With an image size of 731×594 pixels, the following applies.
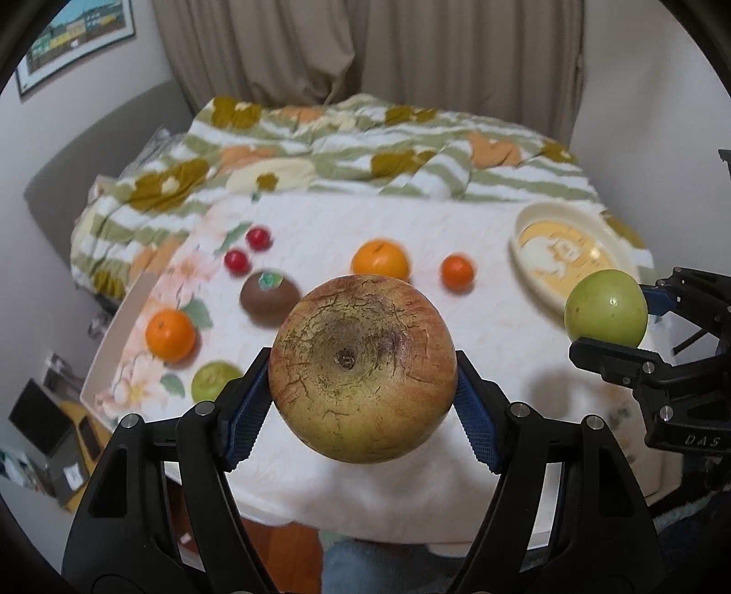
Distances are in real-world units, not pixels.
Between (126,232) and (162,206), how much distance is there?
0.527 ft

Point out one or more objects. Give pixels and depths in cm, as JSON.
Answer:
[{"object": "green fruit", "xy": [215, 380], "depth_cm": 19.1}, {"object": "large russet red-yellow apple", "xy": [362, 368], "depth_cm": 8.1}, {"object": "small tangerine", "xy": [457, 273], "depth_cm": 26.6}, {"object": "bowl", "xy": [526, 220], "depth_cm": 32.3}, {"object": "crumpled green-striped floral blanket", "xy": [366, 151], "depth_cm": 80.7}, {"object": "brown fruit", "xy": [270, 298], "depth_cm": 25.2}]

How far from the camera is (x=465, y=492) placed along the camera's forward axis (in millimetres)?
162

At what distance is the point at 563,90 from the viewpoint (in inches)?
34.40

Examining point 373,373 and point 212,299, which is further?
point 212,299

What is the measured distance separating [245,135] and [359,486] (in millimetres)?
1111

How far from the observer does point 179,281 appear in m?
0.320

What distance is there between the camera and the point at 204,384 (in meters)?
0.187

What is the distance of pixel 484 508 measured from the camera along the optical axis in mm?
150

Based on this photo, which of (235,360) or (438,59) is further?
(438,59)

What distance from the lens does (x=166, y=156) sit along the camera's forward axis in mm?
858

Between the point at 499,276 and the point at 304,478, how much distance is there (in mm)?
280

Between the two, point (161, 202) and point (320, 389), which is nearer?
point (320, 389)

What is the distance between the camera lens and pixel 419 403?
7.8 cm

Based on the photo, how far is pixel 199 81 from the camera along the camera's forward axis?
42.82 inches

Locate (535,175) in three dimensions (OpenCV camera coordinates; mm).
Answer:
(551, -337, 742)

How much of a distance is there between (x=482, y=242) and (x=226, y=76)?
5.201 feet

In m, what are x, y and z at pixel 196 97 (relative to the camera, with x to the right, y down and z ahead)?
(-0.971, -1.055, 1.158)
